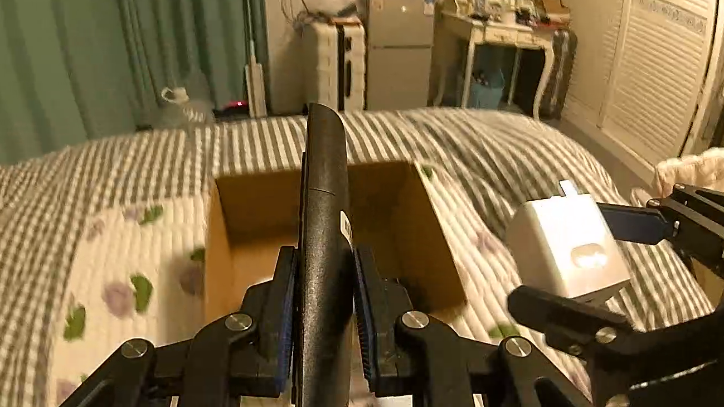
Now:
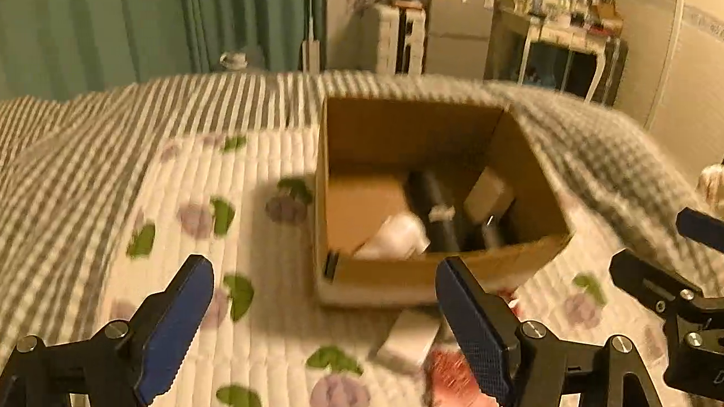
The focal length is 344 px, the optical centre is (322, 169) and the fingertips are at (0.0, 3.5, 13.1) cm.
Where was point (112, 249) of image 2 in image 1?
[52, 332]
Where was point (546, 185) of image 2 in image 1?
[446, 245]
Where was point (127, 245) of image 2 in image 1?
[64, 328]
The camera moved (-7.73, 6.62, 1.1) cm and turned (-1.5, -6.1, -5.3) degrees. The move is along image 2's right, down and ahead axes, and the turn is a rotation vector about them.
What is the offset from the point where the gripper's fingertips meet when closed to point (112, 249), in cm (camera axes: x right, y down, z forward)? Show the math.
Match in image 1: (52, 332)
Lens distortion: too large to triangulate
Estimated depth ≈ 27.3 cm
Right of the camera ≈ -19.8 cm
Down from the camera ≈ 7.5 cm
From the fingertips = (right, down, depth) − fingertips = (-19.8, 7.5, 27.3) − (0.0, 3.5, 13.1) = (-19.8, 4.0, 14.2) cm
Would closing now pinch that exact spot? no
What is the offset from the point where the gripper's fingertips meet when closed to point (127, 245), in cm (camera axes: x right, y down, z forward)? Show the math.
Match in image 1: (64, 328)
Lens distortion: too large to triangulate
Estimated depth ≈ 28.1 cm
Right of the camera ≈ -18.4 cm
Down from the camera ≈ 7.2 cm
From the fingertips = (right, down, depth) − fingertips = (-18.4, 7.2, 28.1) − (0.0, 3.5, 13.1) = (-18.4, 3.7, 15.0) cm
Would closing now pinch that exact spot? no
